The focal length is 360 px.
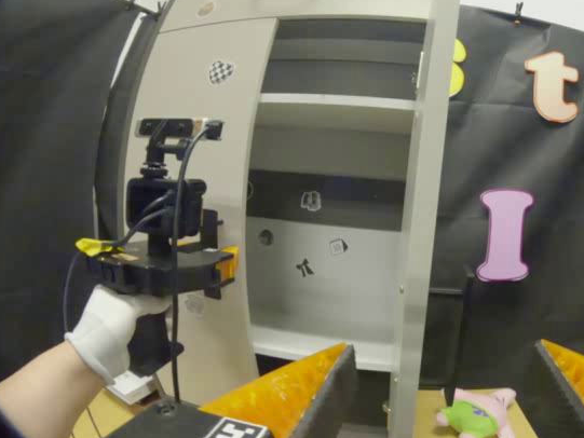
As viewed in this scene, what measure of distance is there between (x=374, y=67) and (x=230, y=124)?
4.80 inches

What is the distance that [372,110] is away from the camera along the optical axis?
0.158 meters

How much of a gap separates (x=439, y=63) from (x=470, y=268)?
0.283 metres

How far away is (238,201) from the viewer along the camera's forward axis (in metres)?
0.167

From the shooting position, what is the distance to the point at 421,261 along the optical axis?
7.3 centimetres

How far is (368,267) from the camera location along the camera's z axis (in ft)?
0.844

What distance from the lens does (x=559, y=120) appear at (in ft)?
0.841

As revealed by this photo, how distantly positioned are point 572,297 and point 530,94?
25.0 centimetres

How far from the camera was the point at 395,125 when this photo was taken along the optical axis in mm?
192

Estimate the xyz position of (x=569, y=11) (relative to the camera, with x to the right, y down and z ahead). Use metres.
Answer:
(0.299, -0.306, 0.248)

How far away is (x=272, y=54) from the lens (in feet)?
0.753

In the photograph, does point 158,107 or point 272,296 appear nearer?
point 158,107

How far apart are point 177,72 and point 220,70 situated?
1.17 inches

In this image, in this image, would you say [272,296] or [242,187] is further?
[272,296]

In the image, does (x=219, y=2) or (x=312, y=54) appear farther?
(x=312, y=54)

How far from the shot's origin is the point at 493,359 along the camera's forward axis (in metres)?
0.289

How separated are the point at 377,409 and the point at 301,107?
213 millimetres

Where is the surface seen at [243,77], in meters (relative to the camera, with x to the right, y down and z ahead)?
(-0.031, -0.078, 0.162)

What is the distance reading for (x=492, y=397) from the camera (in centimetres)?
22.3

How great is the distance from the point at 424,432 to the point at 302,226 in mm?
223

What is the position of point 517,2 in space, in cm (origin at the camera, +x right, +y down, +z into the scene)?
(23.1, -30.6, 27.3)
